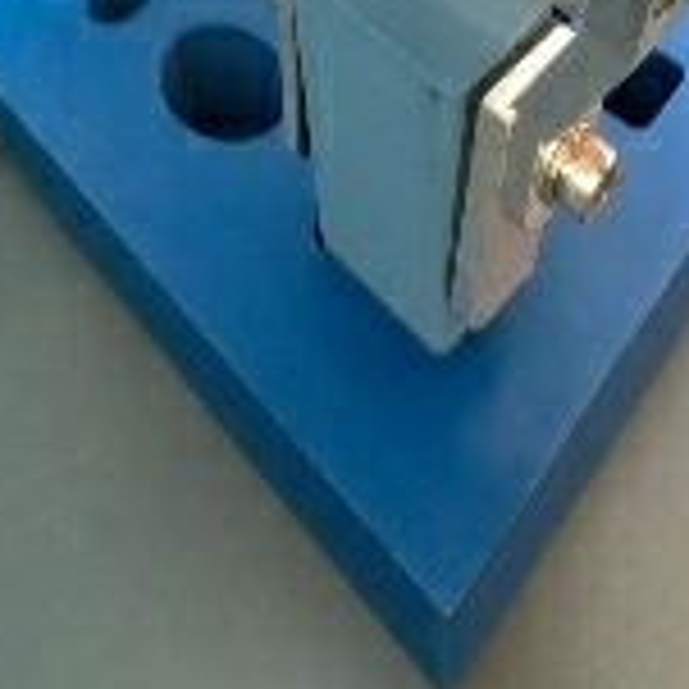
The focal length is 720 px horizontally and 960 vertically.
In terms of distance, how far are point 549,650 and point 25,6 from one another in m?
0.211

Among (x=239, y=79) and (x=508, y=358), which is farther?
(x=239, y=79)

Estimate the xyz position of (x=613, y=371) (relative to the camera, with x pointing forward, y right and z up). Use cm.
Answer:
(15.1, 5.7, -0.4)

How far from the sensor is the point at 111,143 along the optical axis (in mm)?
195

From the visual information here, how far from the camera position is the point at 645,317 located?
0.500ft

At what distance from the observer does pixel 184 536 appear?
0.651ft

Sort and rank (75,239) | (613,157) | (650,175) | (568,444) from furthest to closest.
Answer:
1. (75,239)
2. (650,175)
3. (568,444)
4. (613,157)

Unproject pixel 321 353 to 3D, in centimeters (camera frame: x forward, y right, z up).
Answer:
(15.8, -0.5, -0.2)

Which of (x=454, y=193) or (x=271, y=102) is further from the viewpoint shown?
(x=271, y=102)

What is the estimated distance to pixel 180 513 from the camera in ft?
0.661

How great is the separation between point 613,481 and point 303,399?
0.089 metres

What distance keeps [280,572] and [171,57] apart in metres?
0.117

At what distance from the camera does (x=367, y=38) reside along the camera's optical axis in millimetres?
125

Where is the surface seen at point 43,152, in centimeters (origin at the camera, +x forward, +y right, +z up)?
(20.3, -8.5, 4.1)

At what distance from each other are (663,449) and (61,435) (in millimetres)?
174

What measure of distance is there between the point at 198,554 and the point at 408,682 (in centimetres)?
6.2

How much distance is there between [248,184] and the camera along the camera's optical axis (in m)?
0.182

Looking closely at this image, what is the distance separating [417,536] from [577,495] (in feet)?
0.199

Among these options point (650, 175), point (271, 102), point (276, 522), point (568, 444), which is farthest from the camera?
point (271, 102)

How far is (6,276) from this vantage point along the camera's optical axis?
24.8 cm

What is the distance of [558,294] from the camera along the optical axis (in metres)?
0.157

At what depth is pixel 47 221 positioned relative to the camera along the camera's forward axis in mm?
257

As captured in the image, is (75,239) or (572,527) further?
(75,239)
